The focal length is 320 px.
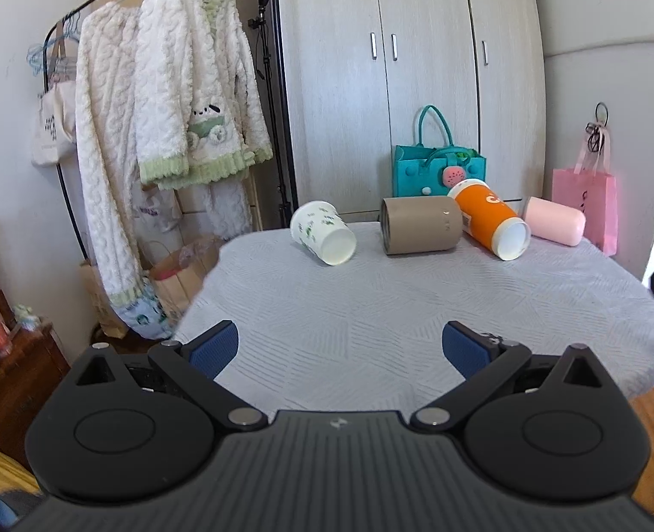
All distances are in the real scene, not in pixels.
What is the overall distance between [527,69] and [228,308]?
4.337ft

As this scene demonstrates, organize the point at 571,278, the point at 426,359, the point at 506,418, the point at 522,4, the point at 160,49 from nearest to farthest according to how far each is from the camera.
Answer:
the point at 506,418, the point at 426,359, the point at 571,278, the point at 160,49, the point at 522,4

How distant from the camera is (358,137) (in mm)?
1019

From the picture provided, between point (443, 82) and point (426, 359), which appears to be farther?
point (443, 82)

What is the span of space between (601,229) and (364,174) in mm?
833

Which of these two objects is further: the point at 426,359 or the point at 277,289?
the point at 277,289

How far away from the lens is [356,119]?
990mm

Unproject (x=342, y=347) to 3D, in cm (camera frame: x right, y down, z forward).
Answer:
(1.4, 7.2, 27.4)

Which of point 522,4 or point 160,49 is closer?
point 160,49

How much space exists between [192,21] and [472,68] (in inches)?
36.69

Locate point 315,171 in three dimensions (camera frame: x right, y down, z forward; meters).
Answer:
(-0.039, -0.323, 1.067)

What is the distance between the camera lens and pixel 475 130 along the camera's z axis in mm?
1010

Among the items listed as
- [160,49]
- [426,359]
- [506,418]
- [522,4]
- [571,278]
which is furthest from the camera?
[522,4]

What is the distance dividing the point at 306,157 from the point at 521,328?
92.8cm

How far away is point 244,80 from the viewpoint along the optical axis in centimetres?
85.3

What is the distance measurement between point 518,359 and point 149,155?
0.729m

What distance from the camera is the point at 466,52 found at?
87.3 cm

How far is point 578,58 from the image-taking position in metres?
0.685

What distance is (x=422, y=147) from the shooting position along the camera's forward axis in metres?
0.974

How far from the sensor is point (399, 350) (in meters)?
0.264

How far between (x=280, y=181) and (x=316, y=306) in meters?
1.073

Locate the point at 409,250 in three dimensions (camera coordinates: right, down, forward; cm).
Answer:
(10.8, -2.0, 40.8)

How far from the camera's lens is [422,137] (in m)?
1.010
